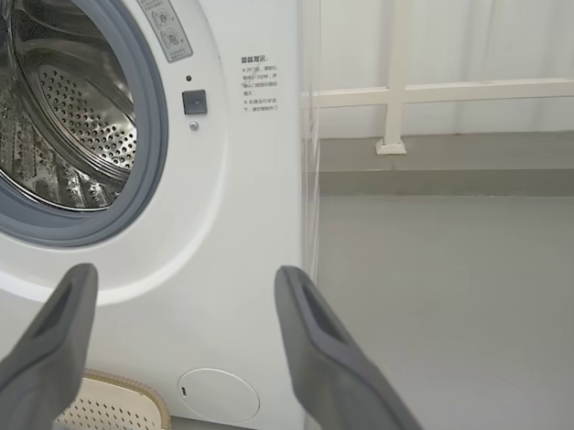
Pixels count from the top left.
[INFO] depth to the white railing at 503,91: 131.8 centimeters
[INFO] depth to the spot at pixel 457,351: 79.5 centimeters
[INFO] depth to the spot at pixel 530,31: 127.5 centimeters
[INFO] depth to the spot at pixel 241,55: 38.1 centimeters
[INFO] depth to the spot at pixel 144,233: 49.5 centimeters
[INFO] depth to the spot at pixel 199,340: 53.9 centimeters
